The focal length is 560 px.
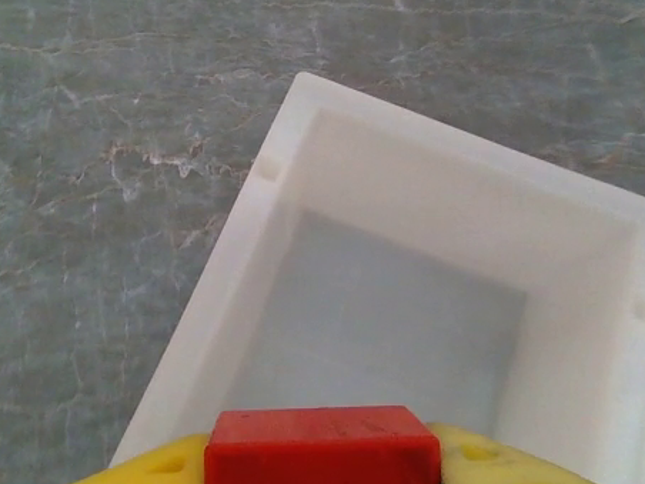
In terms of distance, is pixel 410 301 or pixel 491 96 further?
pixel 491 96

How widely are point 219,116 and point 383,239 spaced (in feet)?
0.304

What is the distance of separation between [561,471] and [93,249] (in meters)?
0.199

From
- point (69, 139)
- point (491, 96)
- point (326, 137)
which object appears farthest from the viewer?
point (491, 96)

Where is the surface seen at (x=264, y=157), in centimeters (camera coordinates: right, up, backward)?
(-1.6, 2.4, -16.0)

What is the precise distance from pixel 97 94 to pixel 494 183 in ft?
0.588

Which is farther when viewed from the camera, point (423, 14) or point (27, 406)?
point (423, 14)

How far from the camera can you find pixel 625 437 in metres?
0.140

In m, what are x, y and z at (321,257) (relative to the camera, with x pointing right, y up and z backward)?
(0.000, -0.006, -0.229)

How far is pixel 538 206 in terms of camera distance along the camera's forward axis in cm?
17.0

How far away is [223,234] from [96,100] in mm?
138

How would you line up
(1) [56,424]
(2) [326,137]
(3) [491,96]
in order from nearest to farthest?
(2) [326,137], (1) [56,424], (3) [491,96]

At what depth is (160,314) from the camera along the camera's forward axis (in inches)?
8.62

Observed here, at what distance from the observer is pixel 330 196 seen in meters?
0.214

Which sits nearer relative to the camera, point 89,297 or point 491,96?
point 89,297

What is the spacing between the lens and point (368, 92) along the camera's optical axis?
0.865 ft

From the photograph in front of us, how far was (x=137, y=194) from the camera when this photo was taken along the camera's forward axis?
0.774 feet

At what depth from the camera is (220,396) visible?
18.8 centimetres

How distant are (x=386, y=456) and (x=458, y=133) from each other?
0.393ft

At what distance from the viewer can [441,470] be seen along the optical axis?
74 millimetres

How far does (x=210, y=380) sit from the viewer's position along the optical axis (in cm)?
15.8

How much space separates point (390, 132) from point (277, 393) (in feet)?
0.348

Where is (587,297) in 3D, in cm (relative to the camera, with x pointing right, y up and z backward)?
(8.2, -1.7, -17.2)
